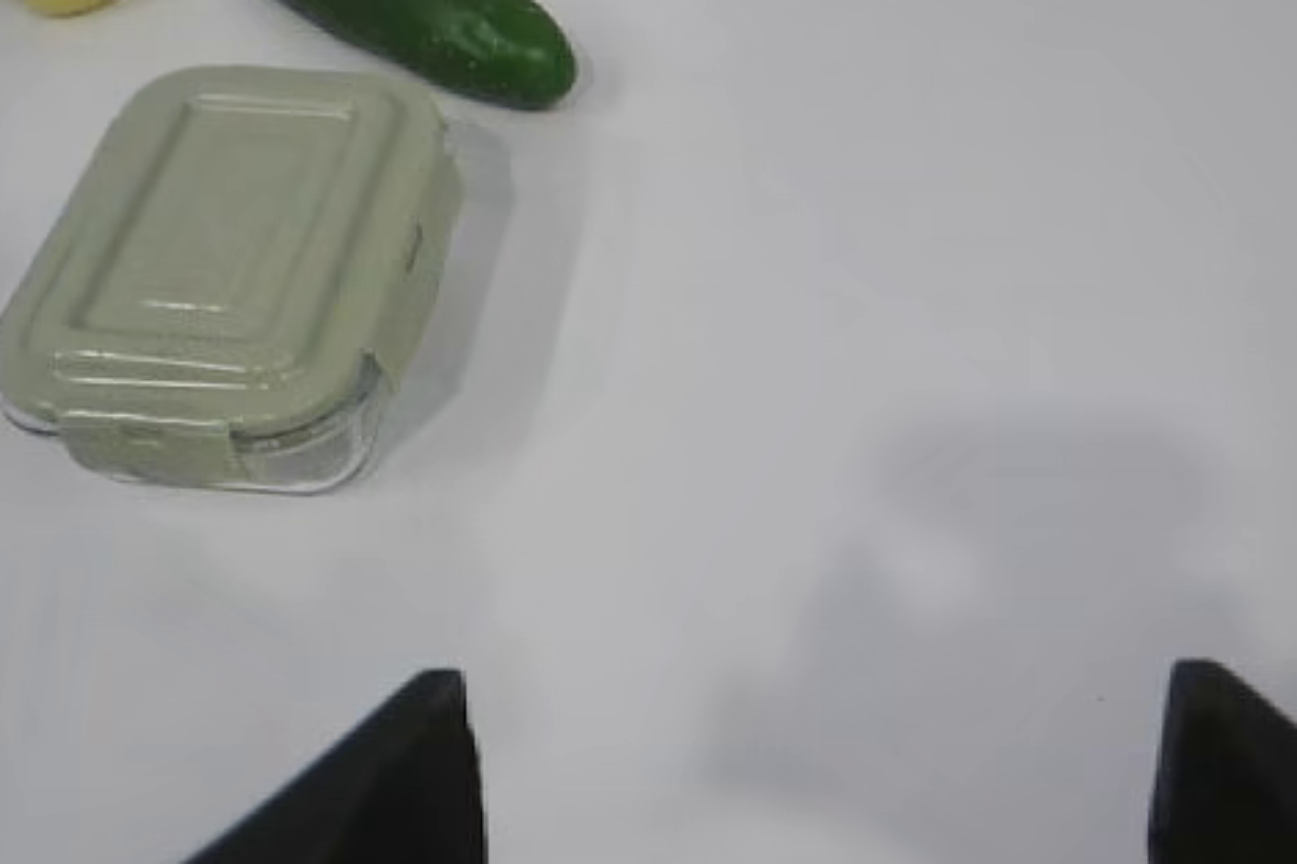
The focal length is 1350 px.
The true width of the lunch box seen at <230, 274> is 11 centimetres.
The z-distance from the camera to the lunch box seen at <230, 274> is 38 centimetres.
